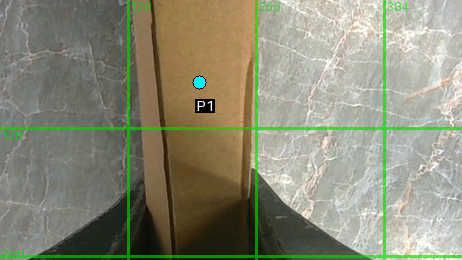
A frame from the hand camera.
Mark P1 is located 54 mm from the end effector's fingertips.
